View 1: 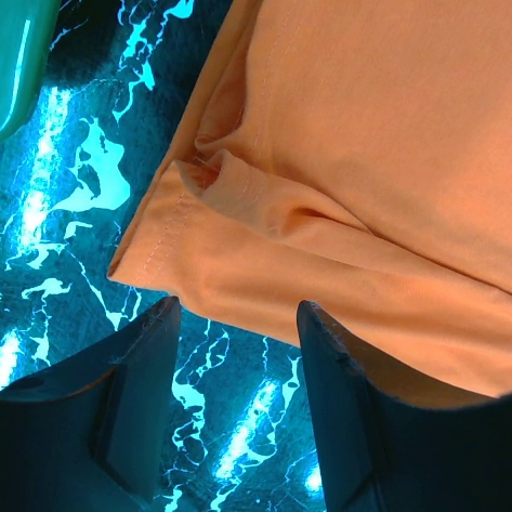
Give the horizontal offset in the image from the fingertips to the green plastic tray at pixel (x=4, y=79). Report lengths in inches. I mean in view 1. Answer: left: 2.2
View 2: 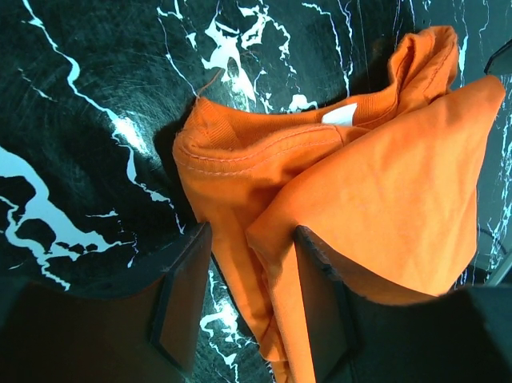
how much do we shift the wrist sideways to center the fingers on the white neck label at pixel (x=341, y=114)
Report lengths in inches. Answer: right: 2.0
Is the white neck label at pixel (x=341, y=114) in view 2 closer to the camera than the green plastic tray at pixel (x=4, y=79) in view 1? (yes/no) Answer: no
